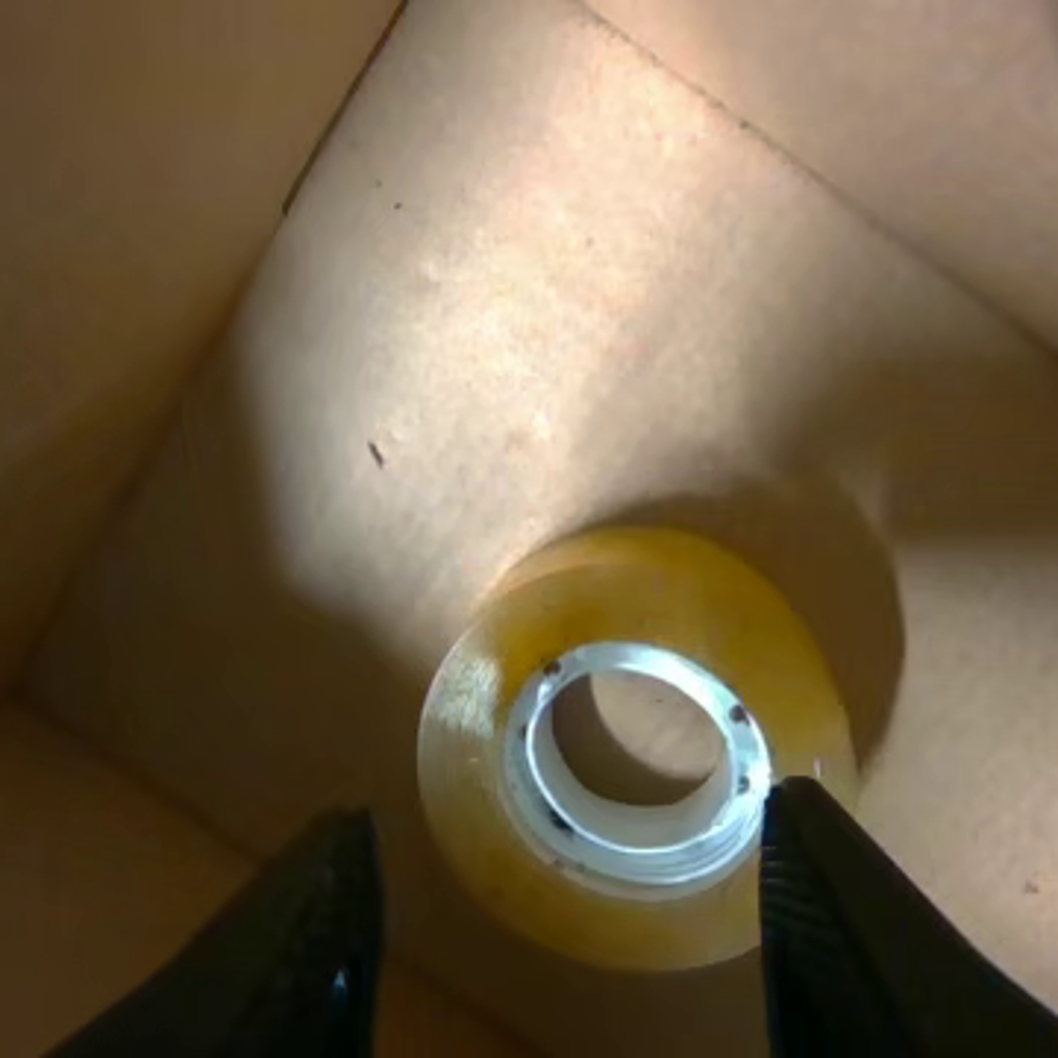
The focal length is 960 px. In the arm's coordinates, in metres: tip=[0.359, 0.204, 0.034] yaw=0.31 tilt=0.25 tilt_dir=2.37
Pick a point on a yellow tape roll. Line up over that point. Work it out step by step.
Yellow tape roll: at (618, 880)
Where the gripper would land: (581, 716)
Offset right in the picture ≈ 0.007 m
Offset up in the picture ≈ -0.016 m
Picture right, in the arm's axes = (cos(yaw), sin(yaw)) = (cos(0.31), sin(0.31)) = (0.952, 0.305)
Picture up, in the arm's axes = (-sin(yaw), cos(yaw)) = (-0.305, 0.952)
Move = offset right * picture right + offset up * picture up = 0.007 * (0.952, 0.305) + (-0.016) * (-0.305, 0.952) = (0.012, -0.013) m
New position = tip + move = (0.359, 0.204) + (0.012, -0.013) = (0.371, 0.191) m
Distance to move = sqrt(0.012^2 + (-0.013)^2) = 0.018 m
Lined up already (within 0.02 m)? 0.018 < 0.02, so yes
